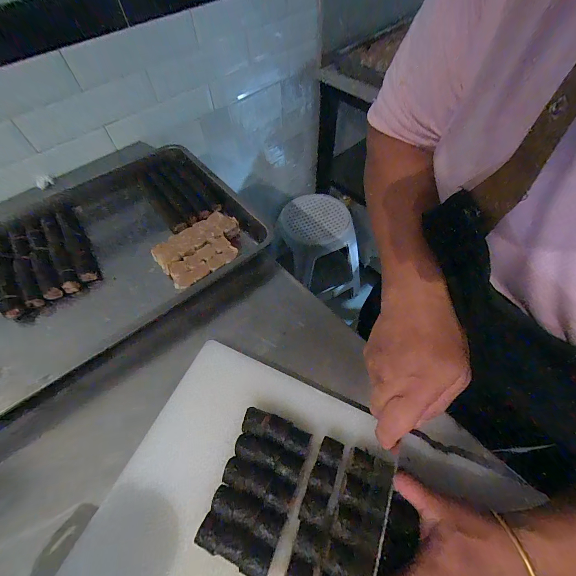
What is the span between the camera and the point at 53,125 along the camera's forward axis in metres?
0.635

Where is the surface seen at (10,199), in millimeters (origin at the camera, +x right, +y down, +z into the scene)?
(-618, -196, 644)

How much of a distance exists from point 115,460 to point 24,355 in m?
0.234

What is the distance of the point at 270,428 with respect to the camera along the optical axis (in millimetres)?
353

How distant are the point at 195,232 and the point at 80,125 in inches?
17.28

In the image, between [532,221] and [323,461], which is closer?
[532,221]

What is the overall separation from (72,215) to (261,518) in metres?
0.614

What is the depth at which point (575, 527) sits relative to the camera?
0.833 feet

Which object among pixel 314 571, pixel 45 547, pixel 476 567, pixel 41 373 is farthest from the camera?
pixel 41 373

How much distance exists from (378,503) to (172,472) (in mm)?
241

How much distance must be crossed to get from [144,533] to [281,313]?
1.047 feet

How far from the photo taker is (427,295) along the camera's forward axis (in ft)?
0.892

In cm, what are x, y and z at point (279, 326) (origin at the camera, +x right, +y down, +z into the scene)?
(-1.4, 6.3, 47.3)

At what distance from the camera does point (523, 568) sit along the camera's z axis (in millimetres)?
250

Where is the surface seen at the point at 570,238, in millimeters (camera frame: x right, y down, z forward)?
(186, -32, 191)

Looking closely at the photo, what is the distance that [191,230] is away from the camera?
53.0 centimetres

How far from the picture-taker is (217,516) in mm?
306

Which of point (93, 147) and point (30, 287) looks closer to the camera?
point (30, 287)

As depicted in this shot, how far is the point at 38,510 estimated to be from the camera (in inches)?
13.66

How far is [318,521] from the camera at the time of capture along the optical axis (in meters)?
0.302

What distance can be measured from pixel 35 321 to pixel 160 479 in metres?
0.335

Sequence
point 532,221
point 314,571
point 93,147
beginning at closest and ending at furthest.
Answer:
1. point 532,221
2. point 314,571
3. point 93,147

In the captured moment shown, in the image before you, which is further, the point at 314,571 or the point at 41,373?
the point at 41,373
